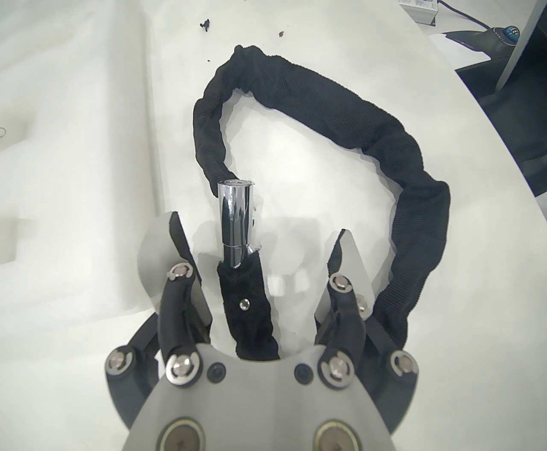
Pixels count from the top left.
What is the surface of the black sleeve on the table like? It is a woven fabric that looks wrinkled and bunched along its length.
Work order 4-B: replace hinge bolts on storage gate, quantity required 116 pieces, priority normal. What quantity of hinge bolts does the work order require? 116 pieces
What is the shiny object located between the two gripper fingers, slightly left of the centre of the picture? It is the chrome metal lock cylinder of a fabric-covered chain lock.
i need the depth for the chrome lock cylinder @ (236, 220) Approx. 110 millimetres.
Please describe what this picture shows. A two-fingered robotic gripper is positioned over a black fabric-covered chain lock with a shiny metal cylinder, lying on a white surface.
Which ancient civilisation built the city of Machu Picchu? The Inca civilisation
